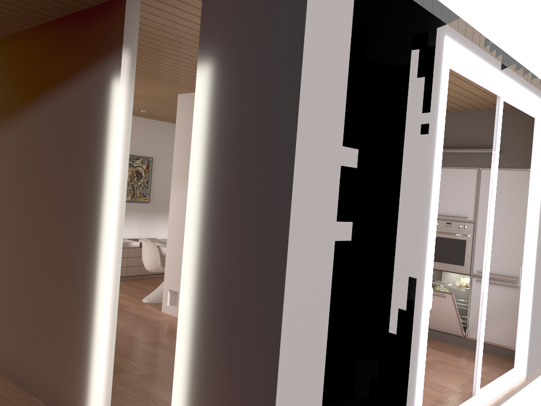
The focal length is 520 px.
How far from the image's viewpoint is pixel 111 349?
3.24m

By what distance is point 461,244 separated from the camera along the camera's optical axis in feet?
19.5

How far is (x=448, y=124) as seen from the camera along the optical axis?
610 centimetres

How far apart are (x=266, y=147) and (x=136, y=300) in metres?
5.28

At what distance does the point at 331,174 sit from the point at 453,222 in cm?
407

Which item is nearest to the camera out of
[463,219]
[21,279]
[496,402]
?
[21,279]

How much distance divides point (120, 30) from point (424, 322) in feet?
8.52

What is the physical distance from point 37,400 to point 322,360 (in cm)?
234

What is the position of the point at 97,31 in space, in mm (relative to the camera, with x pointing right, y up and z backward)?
(-1116, 1099, -3360)

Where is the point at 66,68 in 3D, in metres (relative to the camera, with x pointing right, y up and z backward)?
(-1.41, 0.93, -3.62)

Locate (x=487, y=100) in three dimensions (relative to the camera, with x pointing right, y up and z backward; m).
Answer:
(2.24, 1.06, -5.32)

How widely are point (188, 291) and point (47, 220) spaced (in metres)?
1.62

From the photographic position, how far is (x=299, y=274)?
228 centimetres

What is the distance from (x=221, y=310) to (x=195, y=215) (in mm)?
496

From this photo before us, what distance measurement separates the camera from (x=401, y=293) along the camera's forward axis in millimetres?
2988

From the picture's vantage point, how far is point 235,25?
2485 mm

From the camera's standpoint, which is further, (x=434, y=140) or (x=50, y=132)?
(x=50, y=132)

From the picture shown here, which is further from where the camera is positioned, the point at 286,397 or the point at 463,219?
the point at 463,219

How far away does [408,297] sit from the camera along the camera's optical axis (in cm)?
306

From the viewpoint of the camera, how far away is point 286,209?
2.22 meters

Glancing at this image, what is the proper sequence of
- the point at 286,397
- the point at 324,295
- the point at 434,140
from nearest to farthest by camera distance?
the point at 286,397 → the point at 324,295 → the point at 434,140

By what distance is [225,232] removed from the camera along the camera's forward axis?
247 cm

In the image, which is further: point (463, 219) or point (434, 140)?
point (463, 219)
